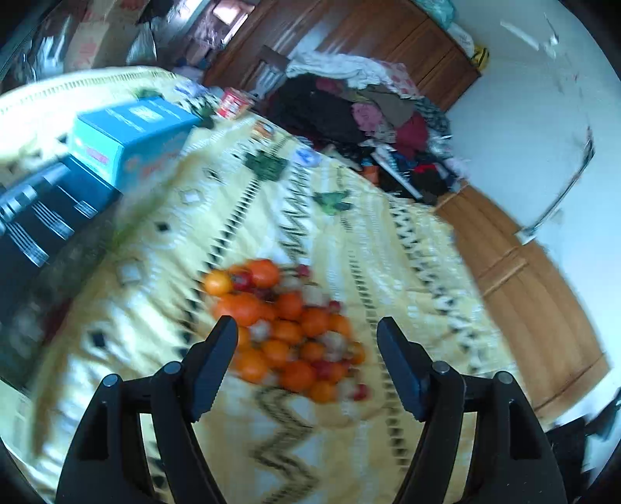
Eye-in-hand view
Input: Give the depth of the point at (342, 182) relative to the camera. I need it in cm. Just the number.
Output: 106.1
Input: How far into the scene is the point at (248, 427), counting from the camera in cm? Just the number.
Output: 19.2
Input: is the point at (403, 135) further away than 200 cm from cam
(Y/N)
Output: N.
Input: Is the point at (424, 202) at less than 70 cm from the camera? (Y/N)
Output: N.
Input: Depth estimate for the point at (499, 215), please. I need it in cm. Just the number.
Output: 98.0
